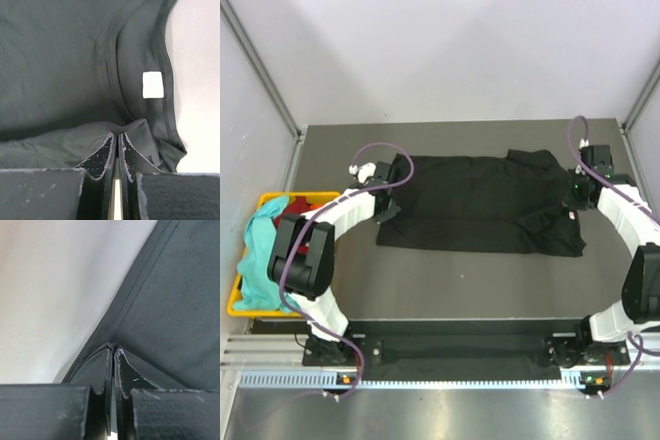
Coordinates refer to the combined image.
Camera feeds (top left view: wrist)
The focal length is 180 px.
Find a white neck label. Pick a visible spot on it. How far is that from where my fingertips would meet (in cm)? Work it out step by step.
Where the fingertips would meet: pixel (117, 135), depth ≈ 14.9 cm
White neck label: pixel (153, 84), depth ≈ 22.6 cm
Forward = object depth - fingertip depth = 22.6 - 14.9 = 7.7 cm
Right of the fingertips ≈ 4.3 cm
Down from the fingertips ≈ -5.4 cm
Distance = sqrt(forward^2 + right^2 + down^2) = sqrt(7.7^2 + 4.3^2 + (-5.4)^2) = 10.3 cm
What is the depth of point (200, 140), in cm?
24.4
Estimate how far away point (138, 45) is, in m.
0.22
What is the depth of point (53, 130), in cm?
26.1
